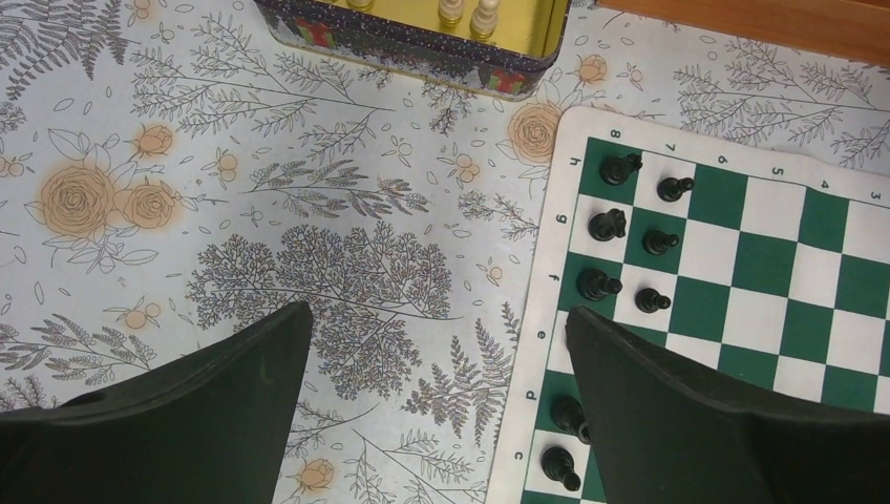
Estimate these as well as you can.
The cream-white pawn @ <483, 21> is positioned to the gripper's right.
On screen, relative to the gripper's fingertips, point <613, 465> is lower.
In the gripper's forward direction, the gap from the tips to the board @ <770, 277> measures 95 millimeters.
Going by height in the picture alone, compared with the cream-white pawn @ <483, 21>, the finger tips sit lower.
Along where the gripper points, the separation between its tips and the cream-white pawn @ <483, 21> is 200 millimeters.
